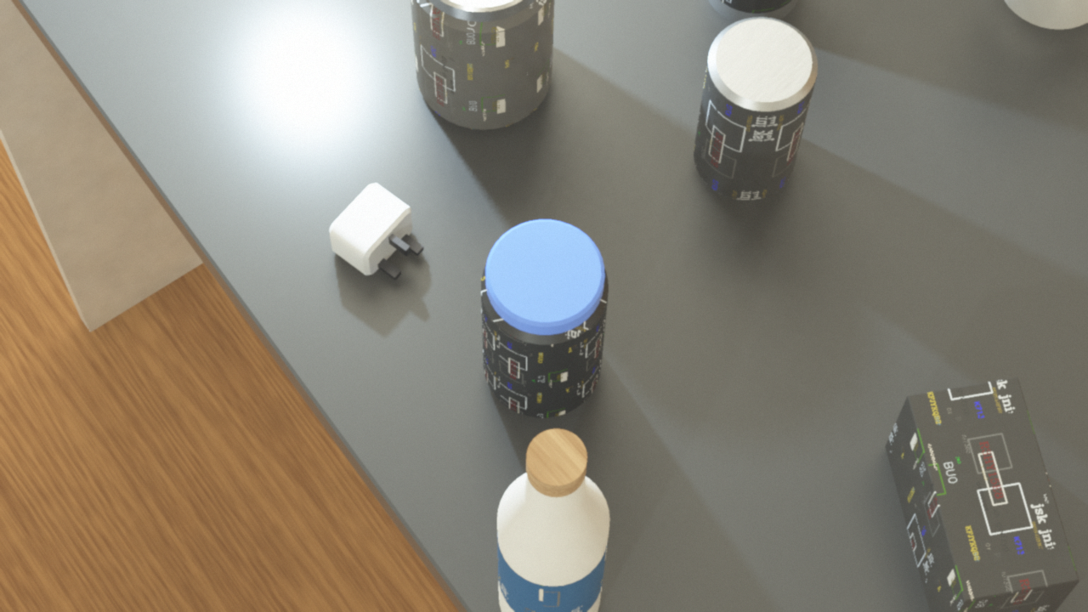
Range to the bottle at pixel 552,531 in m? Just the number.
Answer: 1.09
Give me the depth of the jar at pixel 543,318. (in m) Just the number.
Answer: 1.18
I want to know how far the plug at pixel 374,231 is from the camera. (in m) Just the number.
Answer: 1.32
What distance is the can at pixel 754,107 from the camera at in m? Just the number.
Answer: 1.26
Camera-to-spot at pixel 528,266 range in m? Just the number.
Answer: 1.20
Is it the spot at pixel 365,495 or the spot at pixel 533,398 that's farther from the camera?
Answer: spot at pixel 365,495
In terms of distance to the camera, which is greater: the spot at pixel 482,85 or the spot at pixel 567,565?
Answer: spot at pixel 482,85
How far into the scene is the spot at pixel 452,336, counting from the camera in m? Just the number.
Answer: 1.33
